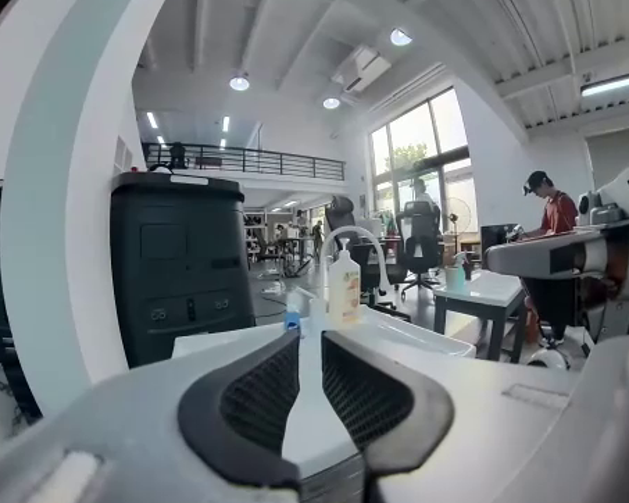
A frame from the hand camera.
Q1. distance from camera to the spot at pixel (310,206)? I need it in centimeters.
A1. ~661.0 cm

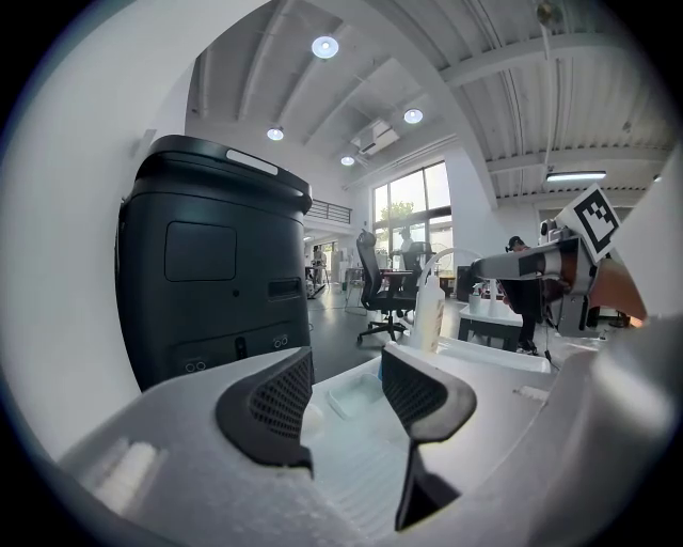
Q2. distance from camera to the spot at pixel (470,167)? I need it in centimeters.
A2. ~315.7 cm

